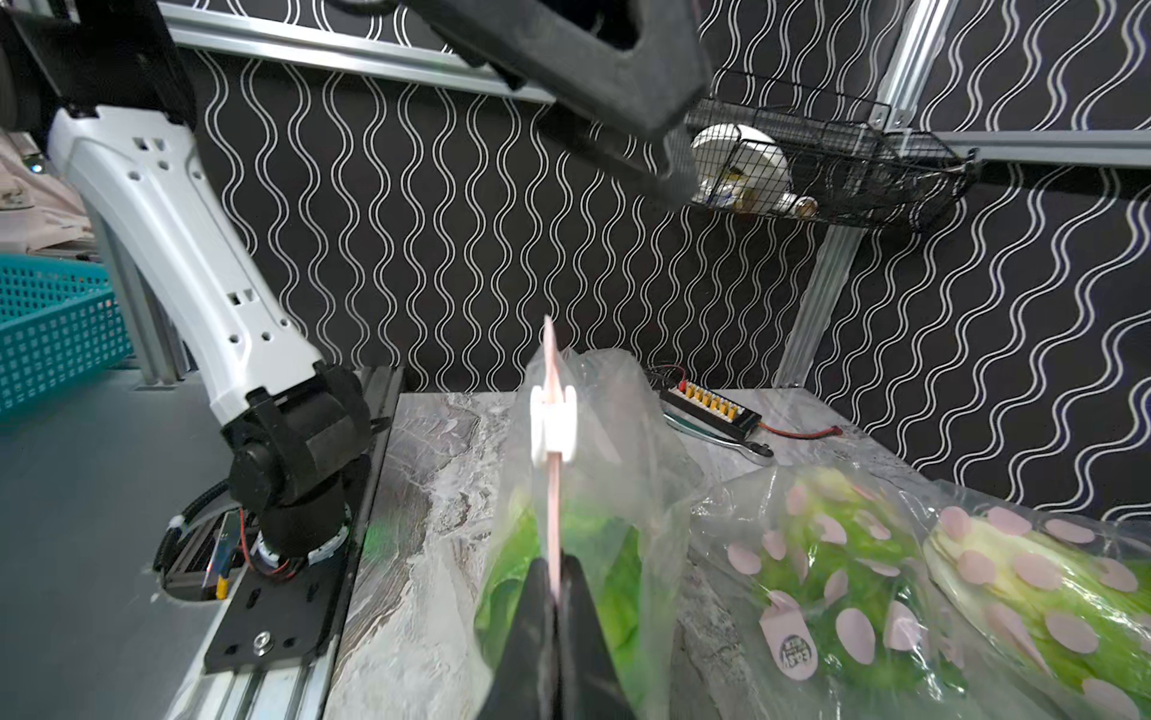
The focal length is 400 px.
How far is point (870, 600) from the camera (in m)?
0.262
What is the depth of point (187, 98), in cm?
28.8
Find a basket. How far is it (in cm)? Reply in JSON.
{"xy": [813, 153], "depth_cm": 60.4}
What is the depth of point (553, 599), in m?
0.079
